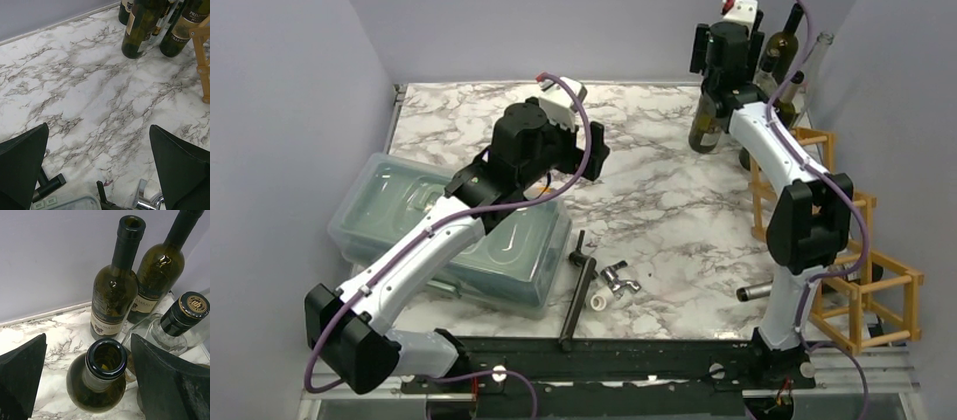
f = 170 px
Question: Distance of the black cap seen at (186, 311) from the lens?
Answer: It's roughly 15.1 cm from the lens.

Question: Where is the black cap seen at (186, 311) left-right relative to the gripper fingers, and how far?
Answer: That's 8.7 cm right.

